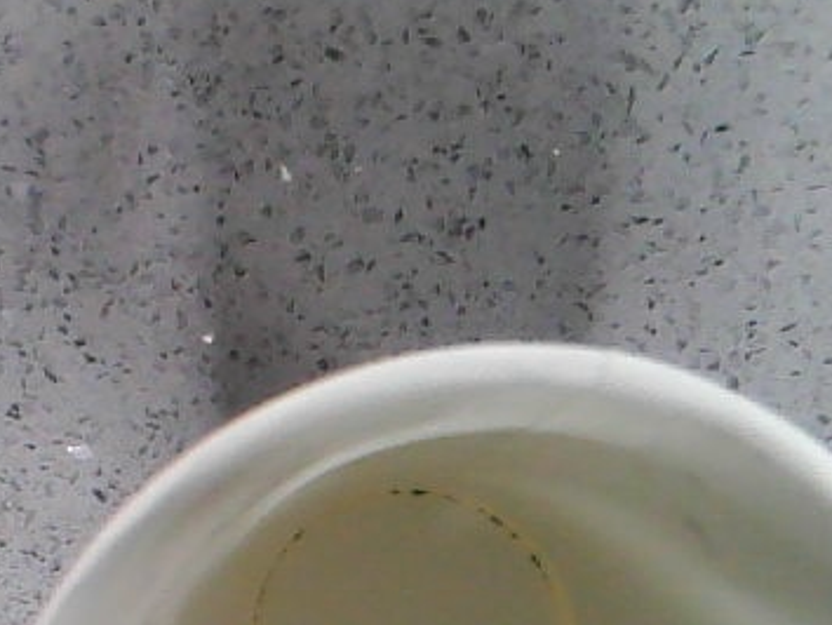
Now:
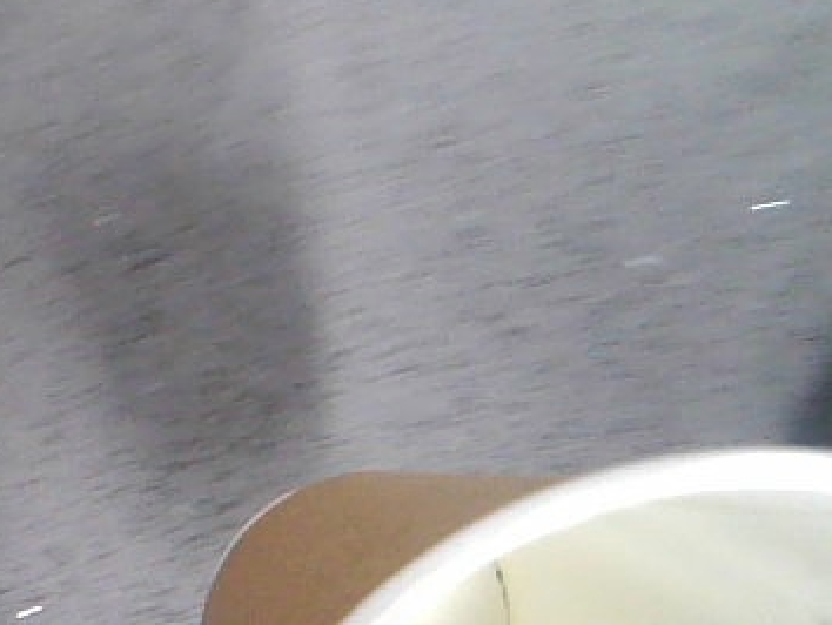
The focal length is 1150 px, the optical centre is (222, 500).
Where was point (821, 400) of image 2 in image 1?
out of view
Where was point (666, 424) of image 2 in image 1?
out of view
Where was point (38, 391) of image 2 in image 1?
[751, 315]
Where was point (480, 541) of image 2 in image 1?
moved
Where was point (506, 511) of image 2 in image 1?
moved
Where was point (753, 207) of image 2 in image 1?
out of view
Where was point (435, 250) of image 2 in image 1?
out of view
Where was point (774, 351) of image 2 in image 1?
out of view
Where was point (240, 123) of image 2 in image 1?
out of view
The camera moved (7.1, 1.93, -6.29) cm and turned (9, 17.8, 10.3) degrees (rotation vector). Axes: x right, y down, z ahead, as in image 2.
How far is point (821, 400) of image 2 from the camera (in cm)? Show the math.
In image 1: out of view, so can't triangulate
Estimated depth ≈ 34.3 cm
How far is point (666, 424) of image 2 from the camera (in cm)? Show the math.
In image 1: out of view, so can't triangulate
Estimated depth ≈ 33.3 cm
